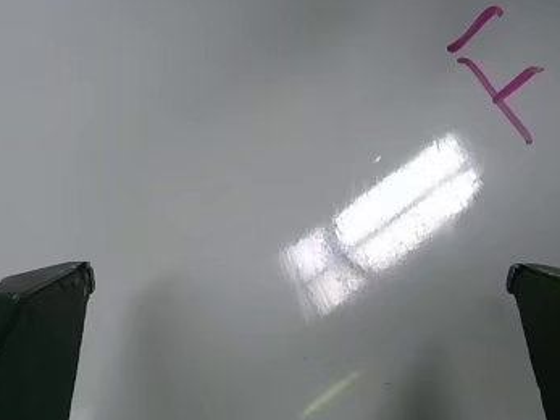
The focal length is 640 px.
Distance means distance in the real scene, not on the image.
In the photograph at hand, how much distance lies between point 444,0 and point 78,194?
0.103 m

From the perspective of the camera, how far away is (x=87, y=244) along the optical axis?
0.439 feet

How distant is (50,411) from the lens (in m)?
0.081

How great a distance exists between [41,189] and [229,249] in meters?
0.044

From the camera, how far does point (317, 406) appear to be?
4.96 inches

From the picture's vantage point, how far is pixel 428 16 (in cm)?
16.3

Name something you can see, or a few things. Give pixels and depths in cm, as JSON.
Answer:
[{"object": "drawings", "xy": [499, 97], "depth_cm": 15.5}]

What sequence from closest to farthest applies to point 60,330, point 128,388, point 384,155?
1. point 60,330
2. point 128,388
3. point 384,155

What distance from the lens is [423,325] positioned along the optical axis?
13.4 cm

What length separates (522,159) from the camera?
0.492ft

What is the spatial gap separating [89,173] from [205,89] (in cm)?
3.4

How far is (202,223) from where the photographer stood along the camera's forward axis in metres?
0.138

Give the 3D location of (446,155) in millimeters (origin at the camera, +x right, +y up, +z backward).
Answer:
(38, 12, -149)

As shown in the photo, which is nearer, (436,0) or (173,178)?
(173,178)

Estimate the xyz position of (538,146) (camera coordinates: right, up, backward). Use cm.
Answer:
(6.0, 1.5, -15.1)

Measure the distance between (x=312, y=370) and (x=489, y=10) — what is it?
0.334 feet

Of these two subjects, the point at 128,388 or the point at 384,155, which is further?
the point at 384,155

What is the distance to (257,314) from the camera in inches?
5.19
